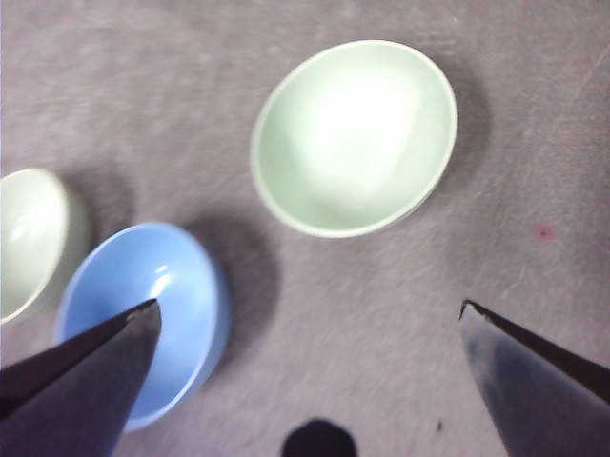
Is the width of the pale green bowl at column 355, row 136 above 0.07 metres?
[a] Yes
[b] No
a
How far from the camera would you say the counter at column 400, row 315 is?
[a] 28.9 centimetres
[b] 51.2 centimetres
a
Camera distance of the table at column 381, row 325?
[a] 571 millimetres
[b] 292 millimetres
b
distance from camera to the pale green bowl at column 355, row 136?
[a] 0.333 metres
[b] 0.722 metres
a
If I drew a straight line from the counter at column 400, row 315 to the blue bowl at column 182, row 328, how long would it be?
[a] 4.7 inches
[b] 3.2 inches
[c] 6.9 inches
c
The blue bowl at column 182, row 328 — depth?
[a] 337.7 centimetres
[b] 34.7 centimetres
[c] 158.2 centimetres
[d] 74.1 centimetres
b
